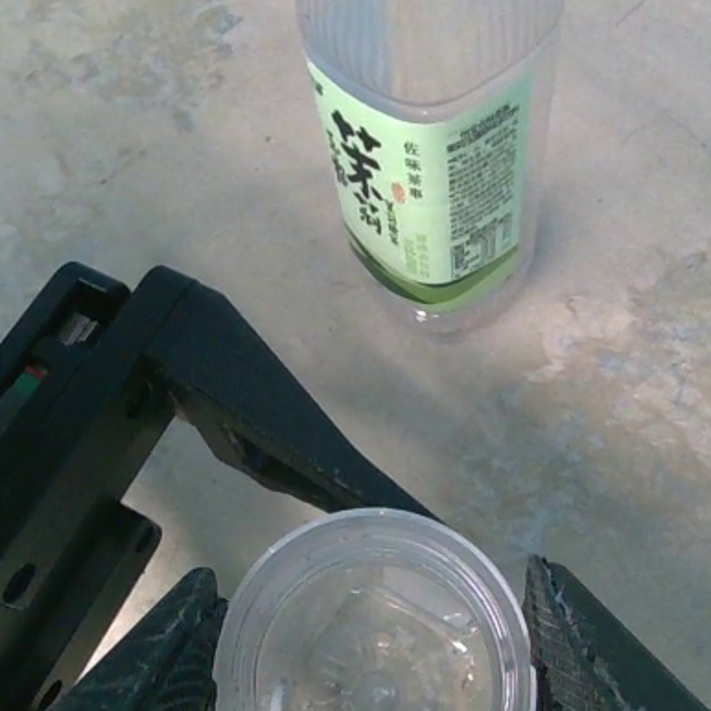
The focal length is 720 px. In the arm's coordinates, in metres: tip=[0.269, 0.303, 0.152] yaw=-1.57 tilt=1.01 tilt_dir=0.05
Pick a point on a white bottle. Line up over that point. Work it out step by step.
White bottle: pixel (430, 17)
Spot straight below the gripper: (377, 604)
Error right in the picture ≈ 0.013 m
Error up in the picture ≈ 0.129 m
Picture right, in the arm's axes = (cos(yaw), sin(yaw)) = (cos(-1.57), sin(-1.57)) = (0.001, -1.000)
Picture up, in the arm's axes = (-sin(yaw), cos(yaw)) = (1.000, 0.001)
Move = error right × picture right + error up × picture up = 0.013 × (0.001, -1.000) + 0.129 × (1.000, 0.001) = (0.129, -0.013) m
New position = tip + move = (0.269, 0.303) + (0.129, -0.013) = (0.398, 0.290) m
Length of the move = √(0.129² + (-0.013)²) = 0.130 m
Lined up to begin with (within 0.02 m)? 0.130 ≥ 0.02, so no
